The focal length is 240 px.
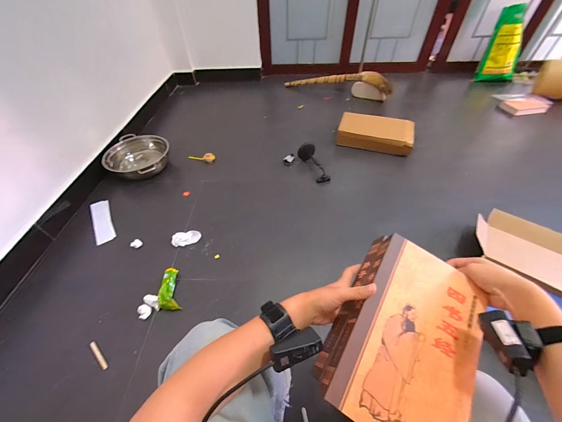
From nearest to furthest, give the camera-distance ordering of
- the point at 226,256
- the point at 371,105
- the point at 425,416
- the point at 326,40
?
1. the point at 425,416
2. the point at 226,256
3. the point at 371,105
4. the point at 326,40

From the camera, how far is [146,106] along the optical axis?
1.906 m

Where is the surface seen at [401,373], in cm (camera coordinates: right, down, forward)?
(15.9, 21.5, 32.1)

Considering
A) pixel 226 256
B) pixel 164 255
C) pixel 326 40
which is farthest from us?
pixel 326 40

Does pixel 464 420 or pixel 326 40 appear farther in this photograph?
pixel 326 40

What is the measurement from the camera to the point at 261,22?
2.182 meters

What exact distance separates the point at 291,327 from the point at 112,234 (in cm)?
112.0

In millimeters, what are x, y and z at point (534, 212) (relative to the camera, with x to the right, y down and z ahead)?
(1302, 10, 1249)

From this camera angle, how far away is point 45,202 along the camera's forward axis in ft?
3.518

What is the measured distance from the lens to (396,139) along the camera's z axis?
1441mm

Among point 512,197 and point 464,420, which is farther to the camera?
point 512,197

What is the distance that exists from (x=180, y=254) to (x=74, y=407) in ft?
1.797

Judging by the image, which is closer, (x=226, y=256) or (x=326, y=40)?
(x=226, y=256)

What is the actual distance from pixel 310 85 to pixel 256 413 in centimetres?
233.5

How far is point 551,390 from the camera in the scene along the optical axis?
261 mm

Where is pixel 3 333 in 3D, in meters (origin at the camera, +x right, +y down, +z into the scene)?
(-0.984, 0.436, 0.863)

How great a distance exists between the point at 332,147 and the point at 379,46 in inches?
57.23

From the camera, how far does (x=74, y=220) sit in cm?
117.0

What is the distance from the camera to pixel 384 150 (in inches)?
58.80

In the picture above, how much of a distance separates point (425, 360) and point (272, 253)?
815mm

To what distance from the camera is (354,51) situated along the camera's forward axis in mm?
2295

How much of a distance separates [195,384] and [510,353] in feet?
1.226

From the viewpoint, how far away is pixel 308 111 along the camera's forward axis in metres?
2.063
